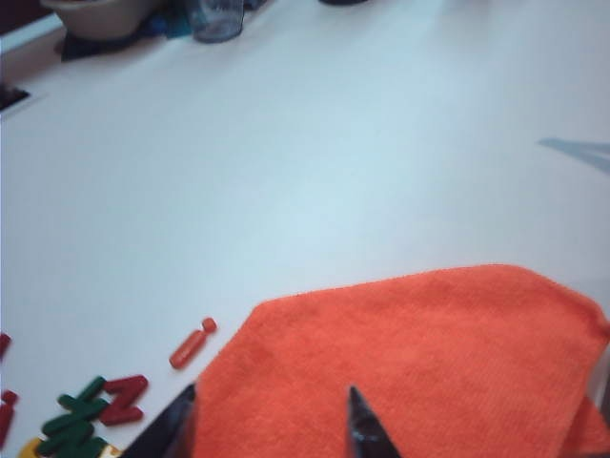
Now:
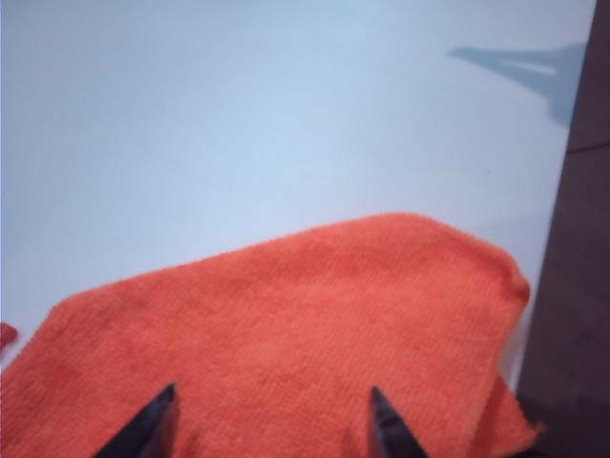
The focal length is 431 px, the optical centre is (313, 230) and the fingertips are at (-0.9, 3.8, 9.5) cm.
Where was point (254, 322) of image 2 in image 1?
[395, 333]
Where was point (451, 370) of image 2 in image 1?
[550, 382]
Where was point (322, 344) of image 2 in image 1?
[449, 354]
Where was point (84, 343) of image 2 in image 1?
[275, 334]
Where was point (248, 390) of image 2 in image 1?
[396, 378]
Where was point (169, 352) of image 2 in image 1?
[335, 346]
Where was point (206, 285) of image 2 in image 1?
[358, 303]
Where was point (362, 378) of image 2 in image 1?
[482, 379]
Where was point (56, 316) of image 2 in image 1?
[258, 313]
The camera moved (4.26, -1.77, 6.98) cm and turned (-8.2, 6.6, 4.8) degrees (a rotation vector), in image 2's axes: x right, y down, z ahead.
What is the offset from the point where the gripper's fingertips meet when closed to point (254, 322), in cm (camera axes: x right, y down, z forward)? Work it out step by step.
In image 1: (395, 333)
Lens distortion: small
Corrected for the turn = (395, 333) rotated by (8.2, -6.6, -4.8) degrees = (349, 264)
Parallax in x = 349 - 254 = 95 px
Pixels from centre = 349 - 313 = 36 px
Depth = (focal length · move right - pixels from centre · move ahead) / parallax = (431 · 4.26 - 36 · 6.98) / 95 = (1836.06 - 251.28) / 95 = 1584.78 / 95 = 16.7 cm
Right of the camera = (x - centre x) · depth / focal length = (254 - 313) · 16.7 / 431 = -2.3 cm
Down from the camera = (y - centre y) · depth / focal length = (322 - 230) · 16.7 / 431 = 3.6 cm
Offset = (right, down, depth) - fingertips = (-2.3, 3.6, 16.7) - (-0.9, 3.8, 9.5) = (-1.4, -0.2, 7.2) cm
Between the fingers? no
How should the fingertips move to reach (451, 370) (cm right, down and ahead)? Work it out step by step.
In image 1: (550, 382)
Lens distortion: small
Corrected for the turn = (550, 382) rotated by (8.2, -6.6, -4.8) degrees = (490, 293)
Parallax in y = 293 - 370 = -77 px
Pixels from centre = 293 - 230 = 63 px
Depth = (focal length · move down - pixels from centre · move ahead) / parallax = (431 · (-1.77) - 63 · 6.98) / (-77) = (-762.87 - 439.74) / (-77) = -1202.61 / (-77) = 15.6 cm
Right of the camera = (x - centre x) · depth / focal length = (451 - 313) · 15.6 / 431 = 5.0 cm
Down from the camera = (y - centre y) · depth / focal length = (370 - 230) · 15.6 / 431 = 5.1 cm
Offset = (right, down, depth) - fingertips = (5.0, 5.1, 15.6) - (-0.9, 3.8, 9.5) = (5.9, 1.3, 6.1) cm
Between the fingers? no
